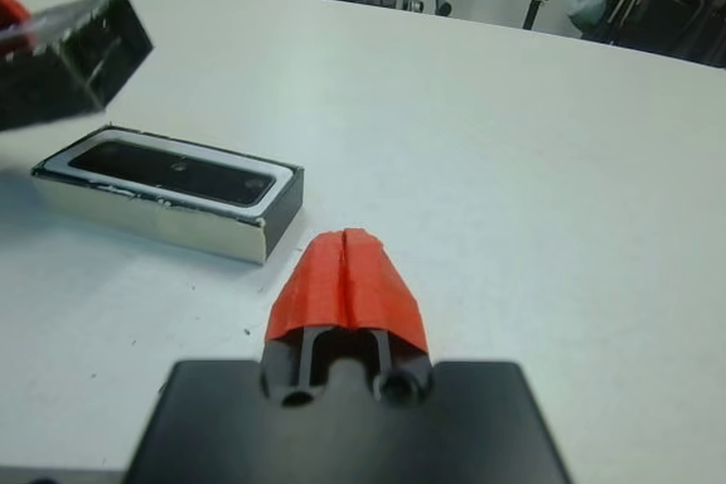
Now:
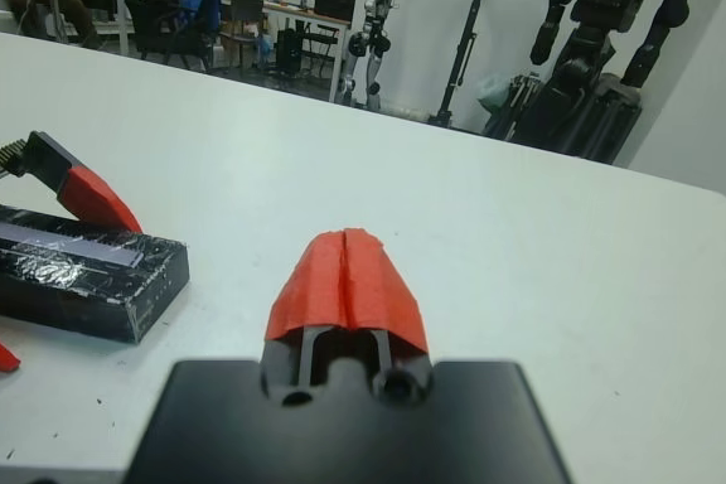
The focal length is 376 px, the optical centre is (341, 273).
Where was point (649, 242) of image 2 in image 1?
out of view
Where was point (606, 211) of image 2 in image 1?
out of view
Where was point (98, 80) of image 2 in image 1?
[218, 30]
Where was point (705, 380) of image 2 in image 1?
out of view
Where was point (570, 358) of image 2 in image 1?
out of view
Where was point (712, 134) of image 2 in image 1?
out of view
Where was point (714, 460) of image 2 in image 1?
out of view
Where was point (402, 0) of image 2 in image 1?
out of view
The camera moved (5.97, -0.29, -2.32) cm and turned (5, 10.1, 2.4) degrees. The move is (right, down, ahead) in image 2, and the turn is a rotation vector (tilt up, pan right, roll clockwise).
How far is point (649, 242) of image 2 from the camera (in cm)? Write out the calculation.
Match in image 1: out of view, so can't triangulate
Depth by eye ≈ 33.7 cm
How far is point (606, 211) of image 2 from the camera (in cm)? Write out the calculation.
Match in image 1: out of view, so can't triangulate
Depth by eye ≈ 37.7 cm
